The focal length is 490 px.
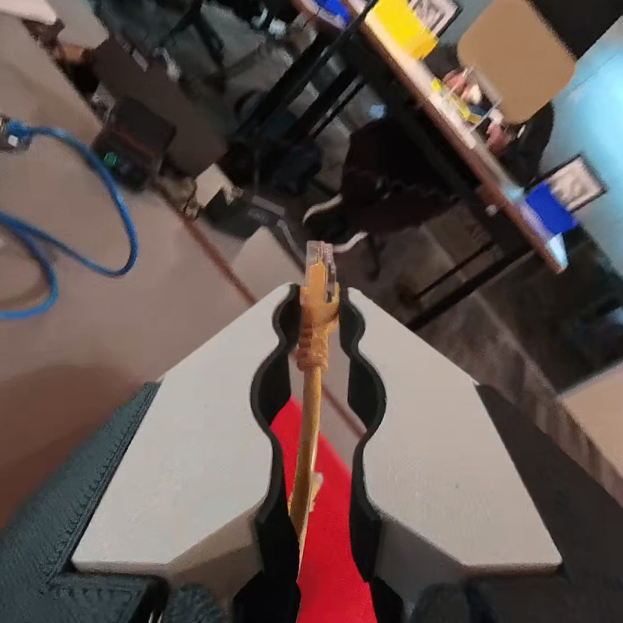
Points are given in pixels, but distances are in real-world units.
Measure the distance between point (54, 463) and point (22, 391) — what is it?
6.6cm

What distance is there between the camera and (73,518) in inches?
2.73

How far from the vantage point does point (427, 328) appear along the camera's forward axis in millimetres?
2912

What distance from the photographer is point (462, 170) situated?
1.760 metres

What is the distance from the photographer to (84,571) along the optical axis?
0.206ft

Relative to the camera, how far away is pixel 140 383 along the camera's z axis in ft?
1.576

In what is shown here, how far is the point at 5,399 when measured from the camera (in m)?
0.385

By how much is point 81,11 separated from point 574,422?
428.3 cm

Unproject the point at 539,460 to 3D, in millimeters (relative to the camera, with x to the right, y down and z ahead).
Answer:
(37, 25, 77)

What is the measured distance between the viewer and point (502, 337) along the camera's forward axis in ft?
12.773

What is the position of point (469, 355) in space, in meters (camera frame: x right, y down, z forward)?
(1.030, 0.305, 3.120)

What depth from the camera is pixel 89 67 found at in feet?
2.606

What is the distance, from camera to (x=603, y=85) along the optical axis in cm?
333.6

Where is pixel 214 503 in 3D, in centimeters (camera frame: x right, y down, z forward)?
(-1.4, 2.9, 7.1)

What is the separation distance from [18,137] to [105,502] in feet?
1.440
